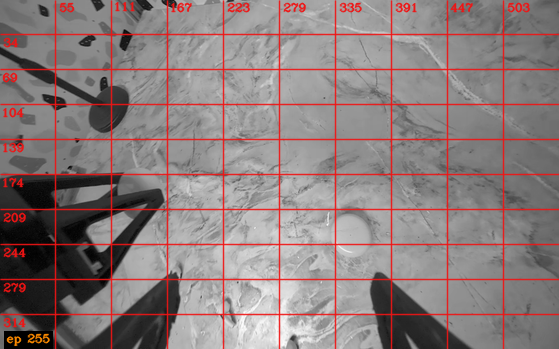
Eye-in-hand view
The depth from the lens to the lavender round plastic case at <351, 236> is 242 mm.
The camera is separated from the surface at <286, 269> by 273 mm.
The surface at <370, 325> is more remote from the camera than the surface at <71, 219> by 106 mm.
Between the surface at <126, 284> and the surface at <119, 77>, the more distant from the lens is the surface at <119, 77>.
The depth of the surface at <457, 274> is 218 mm.
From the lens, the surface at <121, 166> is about 429 mm away.
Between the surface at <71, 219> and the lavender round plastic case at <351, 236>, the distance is 257 mm.
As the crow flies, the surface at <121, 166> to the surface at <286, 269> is 410 mm.
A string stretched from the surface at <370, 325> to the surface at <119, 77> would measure 723 mm.
